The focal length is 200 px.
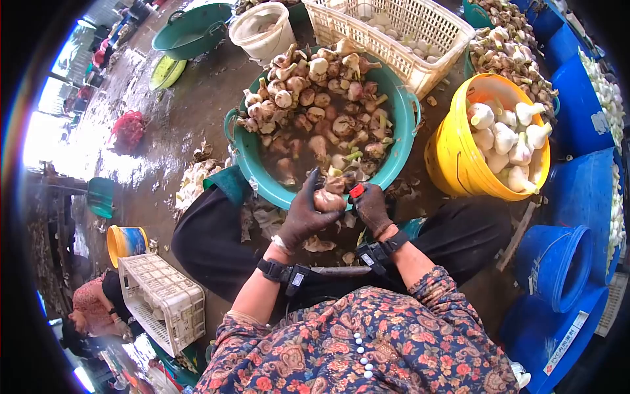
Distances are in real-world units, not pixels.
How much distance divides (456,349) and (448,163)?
437 mm

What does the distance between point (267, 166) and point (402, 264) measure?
19.66 inches

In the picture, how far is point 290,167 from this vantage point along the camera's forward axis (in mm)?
620

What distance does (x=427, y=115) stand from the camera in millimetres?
660

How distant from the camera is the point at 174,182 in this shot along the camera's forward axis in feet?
2.79

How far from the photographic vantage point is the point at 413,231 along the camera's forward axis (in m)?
0.46

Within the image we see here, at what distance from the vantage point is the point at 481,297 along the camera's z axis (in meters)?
0.58

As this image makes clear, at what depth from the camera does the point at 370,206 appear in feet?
1.19

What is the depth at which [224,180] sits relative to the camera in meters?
0.54

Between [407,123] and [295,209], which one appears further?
[407,123]

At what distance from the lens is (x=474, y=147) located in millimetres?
308

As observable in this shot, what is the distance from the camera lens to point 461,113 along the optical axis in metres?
0.32

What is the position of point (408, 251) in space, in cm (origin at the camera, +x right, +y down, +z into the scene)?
(13.9, 9.5, 34.1)

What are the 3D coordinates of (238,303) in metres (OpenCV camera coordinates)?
(-0.167, 0.186, 0.301)

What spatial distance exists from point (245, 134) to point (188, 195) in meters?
0.34

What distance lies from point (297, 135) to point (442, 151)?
43.7 cm

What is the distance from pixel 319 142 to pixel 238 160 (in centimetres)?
25.8

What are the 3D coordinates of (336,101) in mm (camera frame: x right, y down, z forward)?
(16, -319, 606)

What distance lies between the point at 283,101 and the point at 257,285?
482mm
